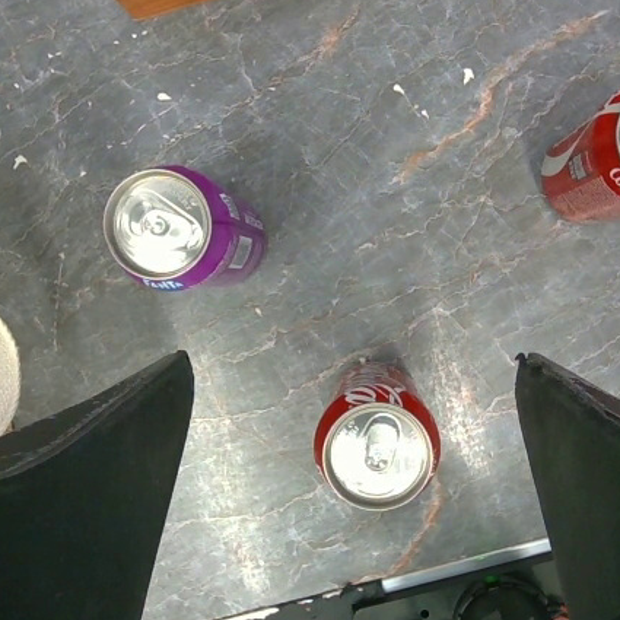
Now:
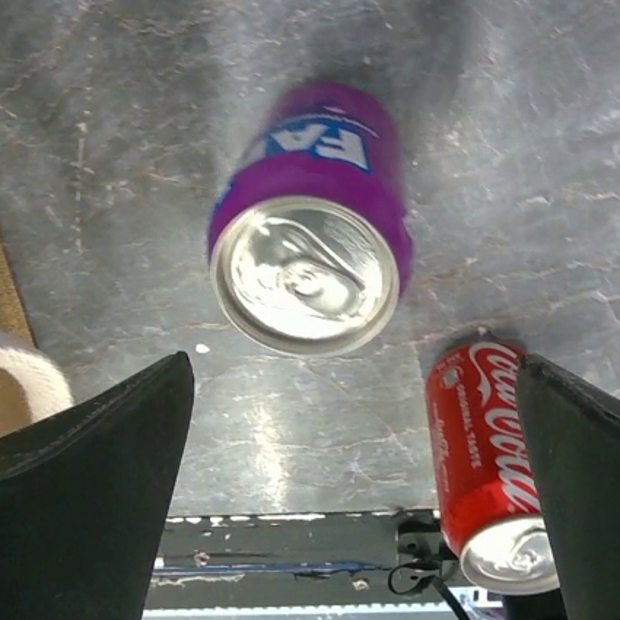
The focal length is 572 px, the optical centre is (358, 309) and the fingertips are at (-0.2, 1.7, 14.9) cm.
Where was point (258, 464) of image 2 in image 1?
[205, 548]
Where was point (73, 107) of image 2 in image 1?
[57, 243]
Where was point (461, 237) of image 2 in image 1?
[323, 284]
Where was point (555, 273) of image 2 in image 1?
[400, 299]
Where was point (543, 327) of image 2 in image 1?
[409, 348]
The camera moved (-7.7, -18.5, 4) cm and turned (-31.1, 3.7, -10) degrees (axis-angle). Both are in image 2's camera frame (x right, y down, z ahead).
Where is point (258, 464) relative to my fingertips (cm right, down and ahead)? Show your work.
In image 1: (205, 548)
Lens distortion: small
With the camera's turn undone = (205, 548) rotated by (31.1, -3.7, 10) degrees = (163, 195)
Disparity in y = 195 - 464 = -269 px
Pixels from centre = 195 - 309 = -114 px
Depth = (focal length * move down - pixels from centre * move ahead) / disparity = (572 * (-18.5) - (-114) * 4) / (-269) = (-10582 - (-456)) / (-269) = -10126 / (-269) = 37.6 cm
Right of the camera = (x - centre x) * depth / focal length = (258 - 358) * 37.6 / 572 = -6.6 cm
Down from the camera = (y - centre y) * depth / focal length = (464 - 309) * 37.6 / 572 = 10.2 cm
Offset = (right, down, depth) - fingertips = (-6.6, 10.2, 37.6) - (-0.2, 1.7, 14.9) = (-6.4, 8.5, 22.7) cm
Between the fingers? no
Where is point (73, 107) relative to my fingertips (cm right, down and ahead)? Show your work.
In image 1: (57, 243)
Lens distortion: small
With the camera's turn undone = (57, 243) rotated by (31.1, -3.7, 10) degrees = (-37, -228)
Disparity in y = -228 - 107 = -335 px
Pixels from centre = -228 - 309 = -537 px
Depth = (focal length * move down - pixels from centre * move ahead) / disparity = (572 * (-18.5) - (-537) * 4) / (-335) = (-10582 - (-2148)) / (-335) = -8434 / (-335) = 25.2 cm
Right of the camera: about -12.7 cm
Down from the camera: about -9.0 cm
Offset = (right, down, depth) - fingertips = (-12.7, -9.0, 25.2) - (-0.2, 1.7, 14.9) = (-12.5, -10.7, 10.3) cm
Between the fingers? no
